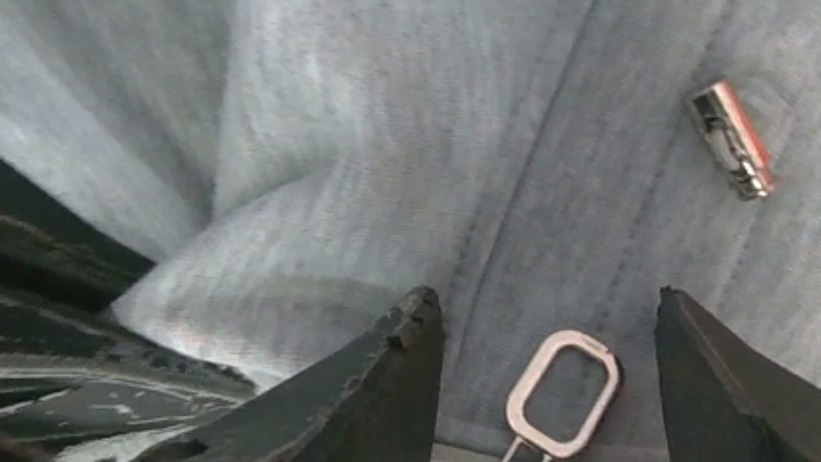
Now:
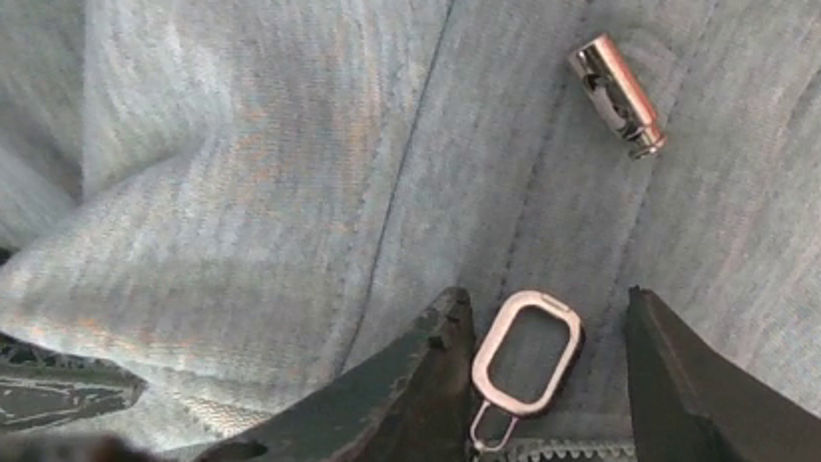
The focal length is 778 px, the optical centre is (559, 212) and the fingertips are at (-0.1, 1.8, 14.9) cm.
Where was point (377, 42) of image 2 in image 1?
[501, 77]
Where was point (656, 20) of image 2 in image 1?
[772, 69]
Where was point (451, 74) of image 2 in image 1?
[571, 110]
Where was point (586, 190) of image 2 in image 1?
[693, 227]
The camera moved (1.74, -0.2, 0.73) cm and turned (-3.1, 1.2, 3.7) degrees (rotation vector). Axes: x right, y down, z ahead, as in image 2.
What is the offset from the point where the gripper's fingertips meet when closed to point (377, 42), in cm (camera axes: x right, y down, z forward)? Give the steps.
Same point in image 1: (501, 77)
Lens distortion: small
With the camera's turn undone = (501, 77) rotated by (3.1, -1.2, -3.7) degrees = (474, 38)
Shift in x = 474 − 377 = 97 px
Pixels from centre = 474 − 559 = -85 px
Depth = (focal length × move right − pixels from centre × move ahead) ÷ shift = (778 × 1.74 − (-85) × 0.73) ÷ 97 = (1353.72 − (-62.05)) ÷ 97 = 1415.77 ÷ 97 = 14.6 cm
Right of the camera = (x − centre x) × depth ÷ focal length = (377 − 559) × 14.6 ÷ 778 = -3.4 cm
Down from the camera = (y − centre y) × depth ÷ focal length = (42 − 212) × 14.6 ÷ 778 = -3.2 cm
From the fingertips = (right, down, depth) − fingertips = (-3.4, -3.2, 14.6) − (-0.1, 1.8, 14.9) = (-3.3, -5.0, -0.3) cm
Between the fingers? no
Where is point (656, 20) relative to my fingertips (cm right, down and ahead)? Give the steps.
Same point in image 1: (772, 69)
Lens distortion: small
With the camera's turn undone = (772, 69) rotated by (3.1, -1.2, -3.7) degrees = (746, 13)
Shift in x = 746 − 656 = 90 px
Pixels from centre = 746 − 559 = 187 px
Depth = (focal length × move right − pixels from centre × move ahead) ÷ shift = (778 × 1.74 − 187 × 0.73) ÷ 90 = (1353.72 − 136.51) ÷ 90 = 1217.21 ÷ 90 = 13.5 cm
Right of the camera = (x − centre x) × depth ÷ focal length = (656 − 559) × 13.5 ÷ 778 = 1.7 cm
Down from the camera = (y − centre y) × depth ÷ focal length = (20 − 212) × 13.5 ÷ 778 = -3.3 cm
From the fingertips = (right, down, depth) − fingertips = (1.7, -3.3, 13.5) − (-0.1, 1.8, 14.9) = (1.8, -5.1, -1.4) cm
Between the fingers? no
